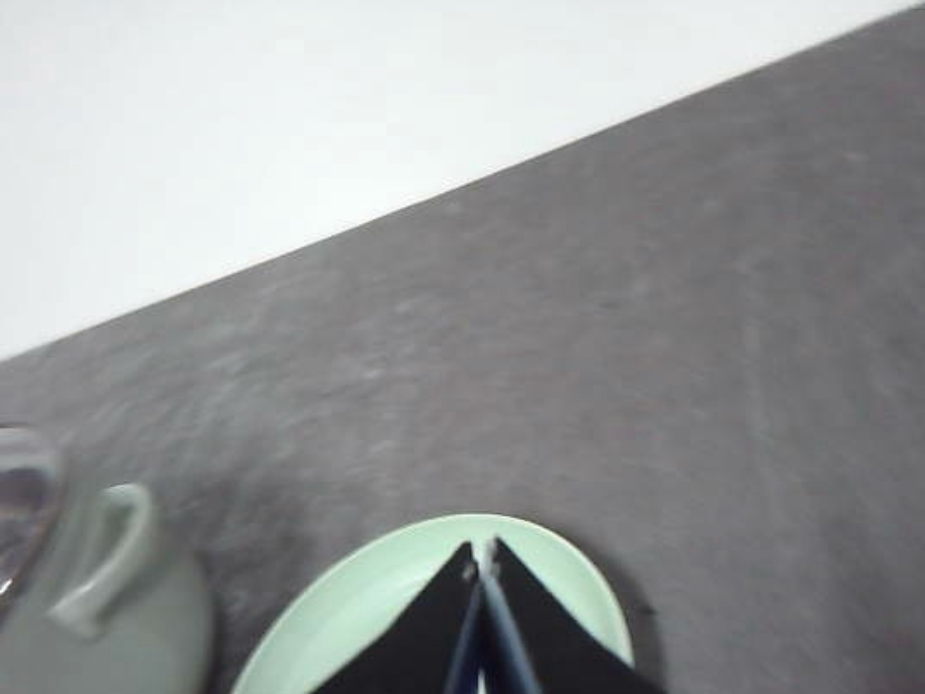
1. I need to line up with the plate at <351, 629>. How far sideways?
68 millimetres to the left
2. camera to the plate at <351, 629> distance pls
407 millimetres
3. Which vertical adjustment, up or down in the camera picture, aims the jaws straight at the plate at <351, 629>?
Down
